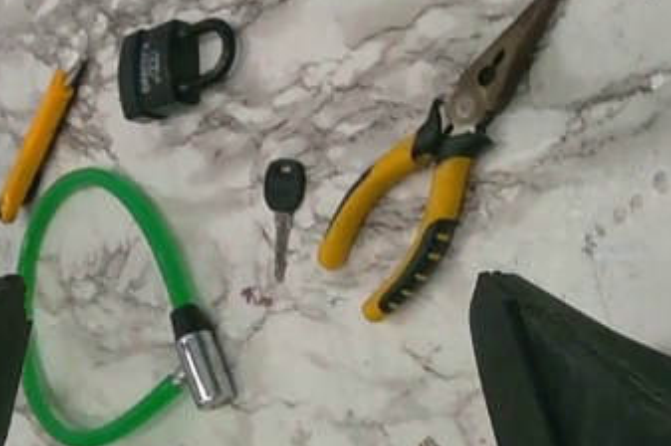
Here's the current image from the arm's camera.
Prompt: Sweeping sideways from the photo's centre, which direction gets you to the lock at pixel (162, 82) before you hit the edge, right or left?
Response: left

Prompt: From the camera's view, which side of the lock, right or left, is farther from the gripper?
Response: left

